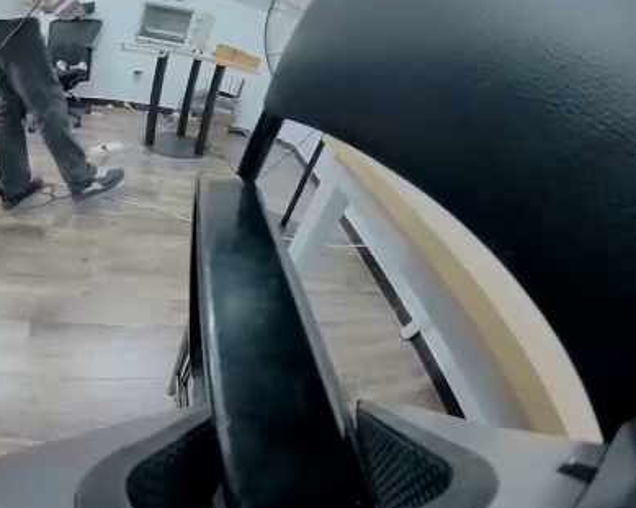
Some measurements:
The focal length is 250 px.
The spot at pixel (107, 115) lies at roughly 84 in from the camera.
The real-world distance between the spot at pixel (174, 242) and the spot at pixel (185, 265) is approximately 7 in.
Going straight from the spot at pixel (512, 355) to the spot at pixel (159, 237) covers 53 in.
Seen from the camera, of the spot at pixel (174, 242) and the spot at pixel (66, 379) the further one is the spot at pixel (174, 242).
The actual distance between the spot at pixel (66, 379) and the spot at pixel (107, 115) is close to 122 in.
